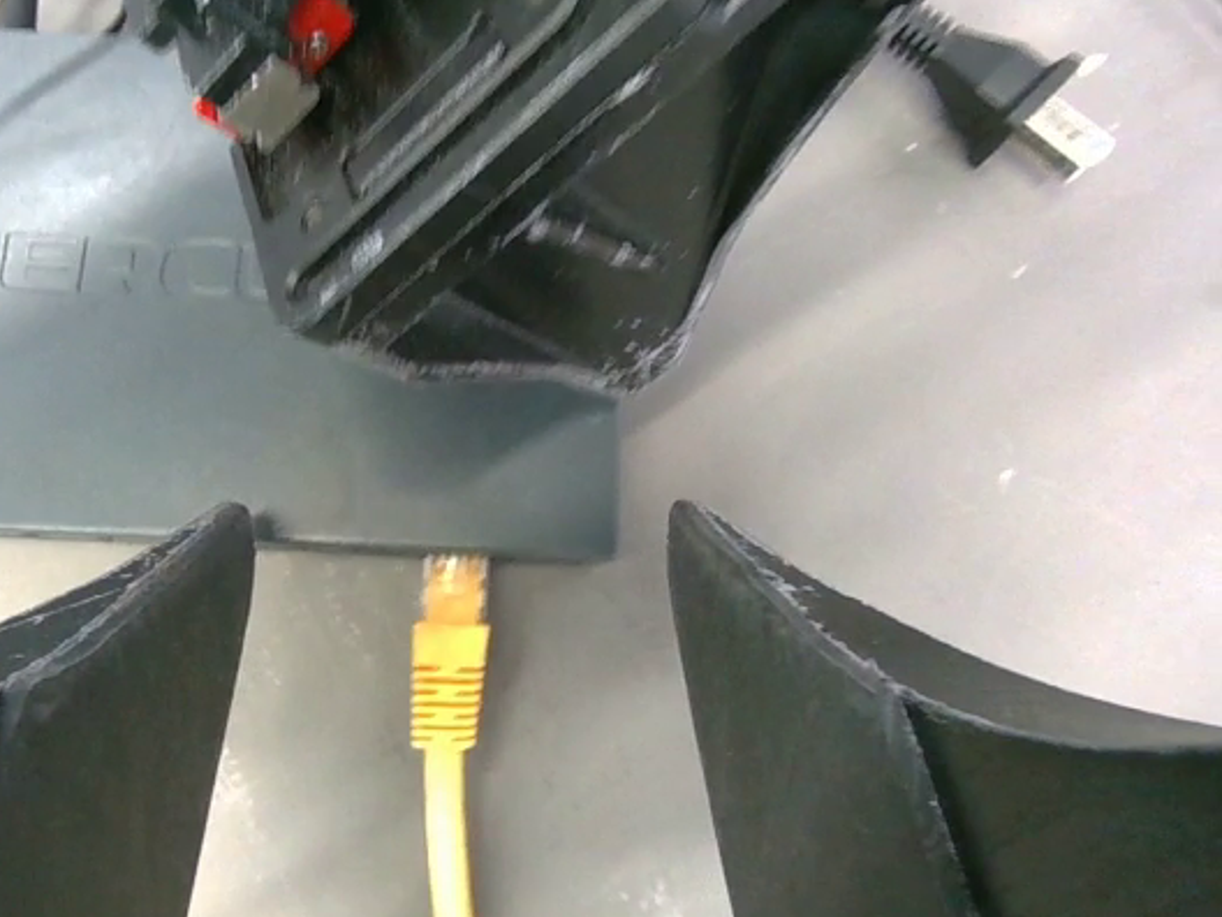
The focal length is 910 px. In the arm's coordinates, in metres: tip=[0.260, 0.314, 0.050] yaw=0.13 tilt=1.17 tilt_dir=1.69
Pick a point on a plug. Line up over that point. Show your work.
Plug: pixel (996, 86)
Where the gripper would land: (458, 540)
Error right in the picture ≈ 0.111 m
Error up in the picture ≈ 0.093 m
Picture right, in the arm's axes = (cos(yaw), sin(yaw)) = (cos(0.13), sin(0.13)) = (0.992, 0.130)
Picture up, in the arm's axes = (-sin(yaw), cos(yaw)) = (-0.130, 0.992)
Move = error right × picture right + error up × picture up = 0.111 × (0.992, 0.130) + 0.093 × (-0.130, 0.992) = (0.098, 0.107) m
New position = tip + move = (0.260, 0.314) + (0.098, 0.107) = (0.358, 0.421) m
Distance to move = √(0.098² + 0.107²) = 0.145 m
Already lined up (within 0.02 m)? 0.145 ≥ 0.02, so no
